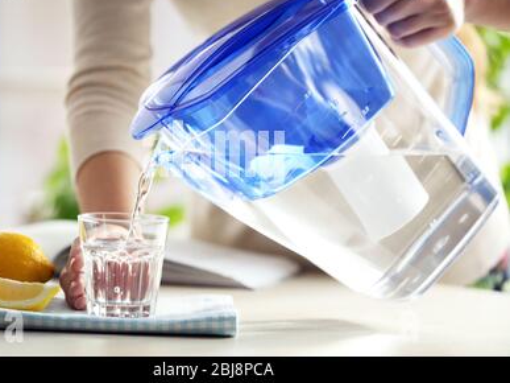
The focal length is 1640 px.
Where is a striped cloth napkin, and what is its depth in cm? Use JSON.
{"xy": [81, 321], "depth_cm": 132.2}
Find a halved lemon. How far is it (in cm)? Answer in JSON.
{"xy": [9, 292], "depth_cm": 137.5}
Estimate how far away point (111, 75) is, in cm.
179.6
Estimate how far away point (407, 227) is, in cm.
137.5
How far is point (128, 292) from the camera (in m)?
1.382
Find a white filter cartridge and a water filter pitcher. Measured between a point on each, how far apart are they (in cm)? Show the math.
White filter cartridge: at (377, 185), depth ≈ 136.2 cm
Water filter pitcher: at (327, 140), depth ≈ 133.0 cm
Offset in the image plane ≈ 5.7 cm
Depth offset = 136.2 - 133.0 = 3.2 cm
Distance = sqrt(offset in the image plane^2 + depth offset^2) = sqrt(5.7^2 + 3.2^2) = 6.5 cm
